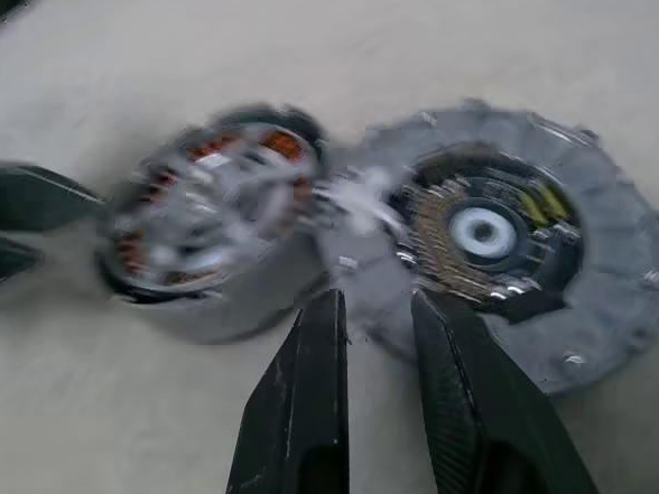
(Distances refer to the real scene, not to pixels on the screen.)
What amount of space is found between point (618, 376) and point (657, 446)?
16mm

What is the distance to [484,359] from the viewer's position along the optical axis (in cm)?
6.9

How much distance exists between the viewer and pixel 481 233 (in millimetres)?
119

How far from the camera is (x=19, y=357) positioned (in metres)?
0.17

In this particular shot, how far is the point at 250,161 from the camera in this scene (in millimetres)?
151

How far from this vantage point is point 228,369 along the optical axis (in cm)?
13.7

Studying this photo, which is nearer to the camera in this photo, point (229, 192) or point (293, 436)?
point (293, 436)

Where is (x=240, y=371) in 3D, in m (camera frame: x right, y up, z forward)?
(-0.028, -0.038, 0.136)

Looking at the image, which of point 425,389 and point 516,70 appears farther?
point 516,70

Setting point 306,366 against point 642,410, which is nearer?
point 306,366

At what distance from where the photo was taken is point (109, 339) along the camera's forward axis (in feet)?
0.52

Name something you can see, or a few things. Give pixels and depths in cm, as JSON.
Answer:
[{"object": "lid", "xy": [499, 238], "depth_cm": 11.8}]

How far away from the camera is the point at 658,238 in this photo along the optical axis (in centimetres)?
10.5

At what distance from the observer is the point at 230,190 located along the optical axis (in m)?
0.15

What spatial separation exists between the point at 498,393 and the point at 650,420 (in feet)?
0.20

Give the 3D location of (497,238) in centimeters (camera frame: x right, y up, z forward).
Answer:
(4.4, 0.2, 11.8)

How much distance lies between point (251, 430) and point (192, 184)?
10.9 cm

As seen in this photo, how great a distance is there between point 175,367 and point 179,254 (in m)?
0.04
